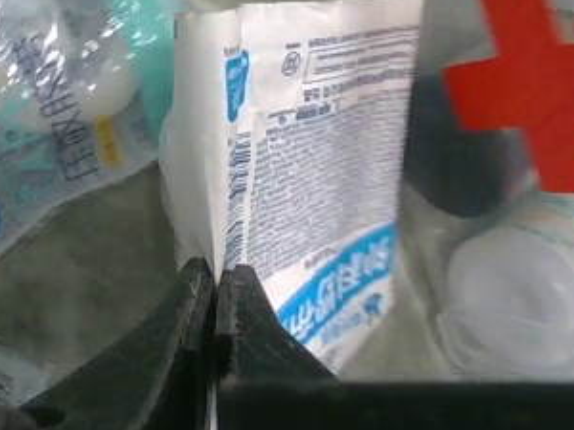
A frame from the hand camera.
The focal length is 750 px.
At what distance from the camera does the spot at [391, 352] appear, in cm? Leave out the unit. 24.7
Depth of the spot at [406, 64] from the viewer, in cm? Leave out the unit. 18.5
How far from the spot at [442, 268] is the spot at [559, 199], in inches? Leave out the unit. 1.7
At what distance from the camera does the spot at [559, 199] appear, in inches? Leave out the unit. 9.5
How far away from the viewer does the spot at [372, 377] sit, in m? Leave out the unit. 0.243
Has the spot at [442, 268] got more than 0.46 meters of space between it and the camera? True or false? false
